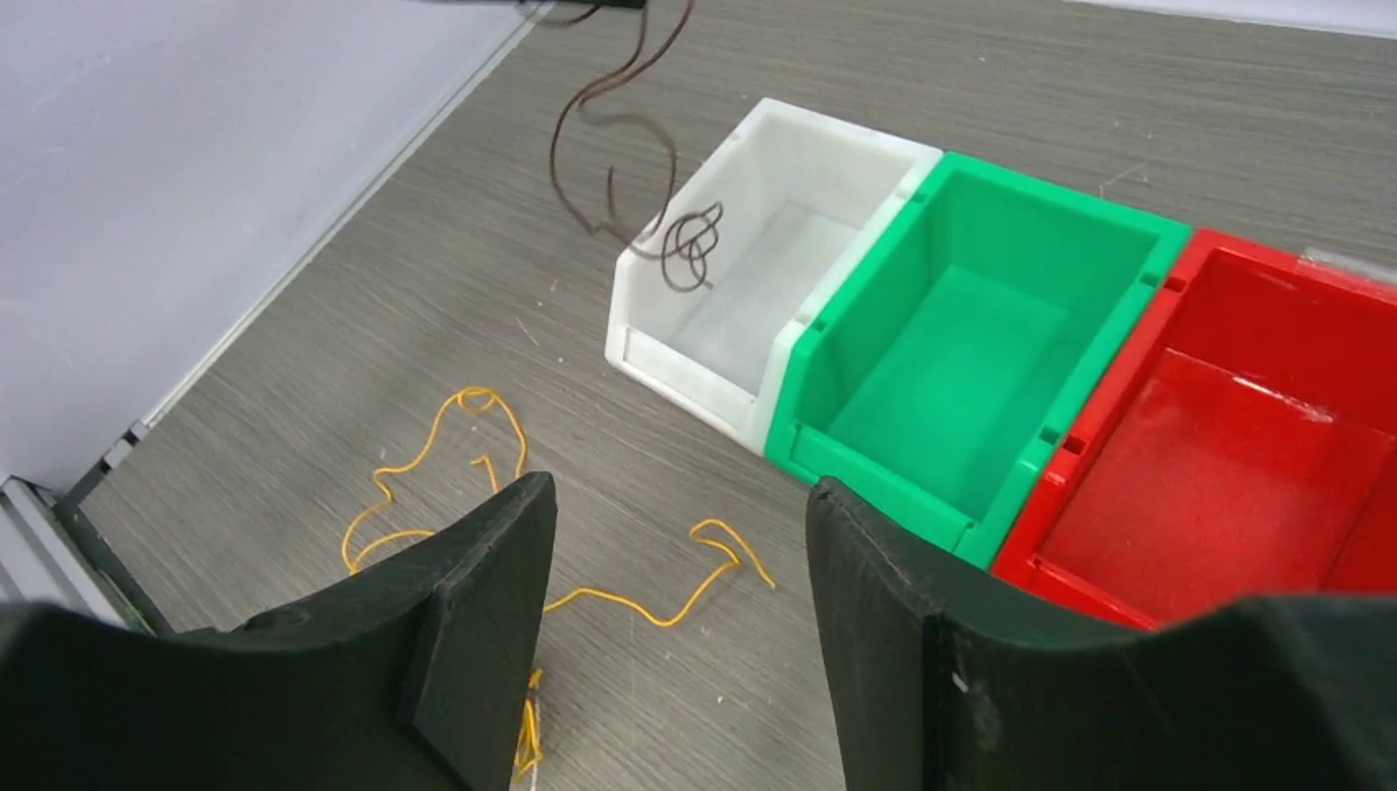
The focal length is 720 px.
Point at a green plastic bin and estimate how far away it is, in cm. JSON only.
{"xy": [957, 346], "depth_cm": 39.9}
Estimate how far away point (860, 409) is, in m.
0.398
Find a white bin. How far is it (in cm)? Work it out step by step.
Pixel: (812, 177)
Edge pixels: (666, 397), (831, 119)
Size in the image = sqrt((831 - 666)^2 + (397 - 119)^2) = 323 px
Real size ≈ 18.4 cm
Distance = focal length * real size / size in the image = 720 * 18.4 / 323 = 41.0 cm
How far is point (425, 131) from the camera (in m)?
0.671
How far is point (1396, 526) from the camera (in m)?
0.288
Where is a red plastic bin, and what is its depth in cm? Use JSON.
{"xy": [1214, 495], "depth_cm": 32.8}
